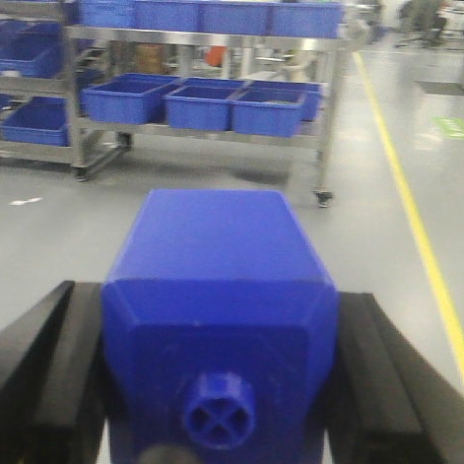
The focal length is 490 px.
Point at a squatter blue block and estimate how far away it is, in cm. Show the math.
Pixel: (220, 295)
Opposite edges: (103, 330), (335, 330)
Size in the image = 335 - 103 = 232 px
Actual size ≈ 4.3 cm
Distance from the camera = focal length * actual size / size in the image = 490 * 4.3 / 232 = 9.1 cm
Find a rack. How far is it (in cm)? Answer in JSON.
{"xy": [316, 135], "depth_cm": 253.6}
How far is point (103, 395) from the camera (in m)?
0.095
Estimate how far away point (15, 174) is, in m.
2.802
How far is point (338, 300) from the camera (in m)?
0.097
